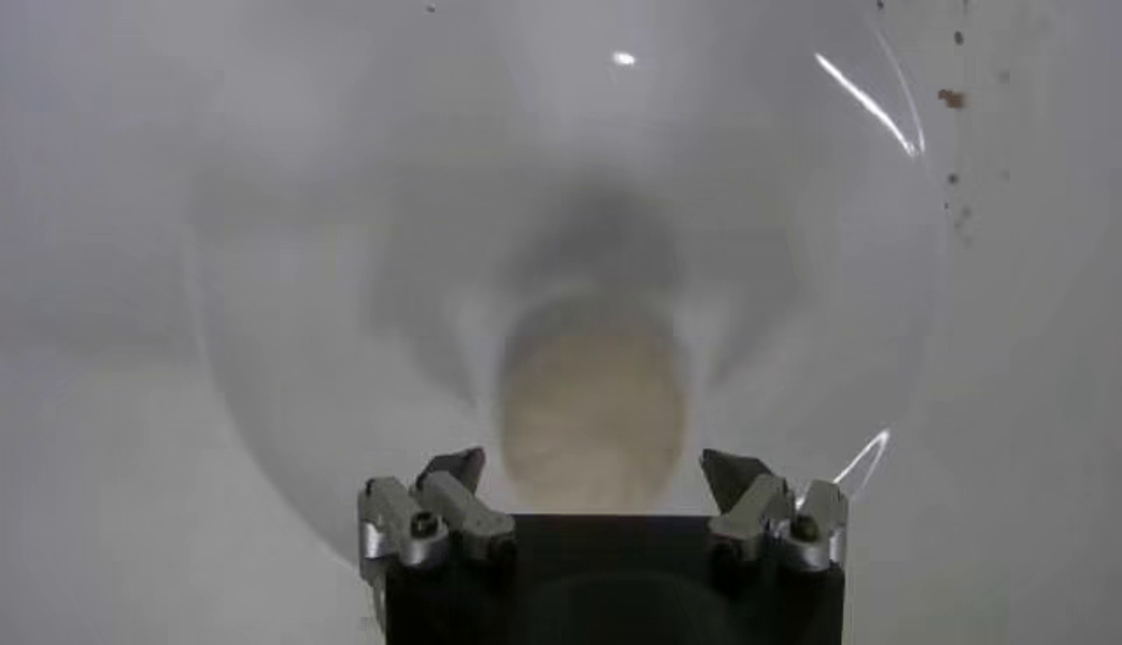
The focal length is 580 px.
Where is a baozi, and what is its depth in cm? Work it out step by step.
Location: (591, 421)
Edges: (498, 406), (686, 397)
Size in pixels = √((686 − 498)² + (406 − 397)²) = 188 px
Physical size ≈ 8.7 cm
Depth = focal length × physical size ÷ size in pixels = 580 × 8.7 ÷ 188 = 26.8 cm
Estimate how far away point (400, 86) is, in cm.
24.2
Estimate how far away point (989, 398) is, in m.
0.291
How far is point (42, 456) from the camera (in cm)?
23.7
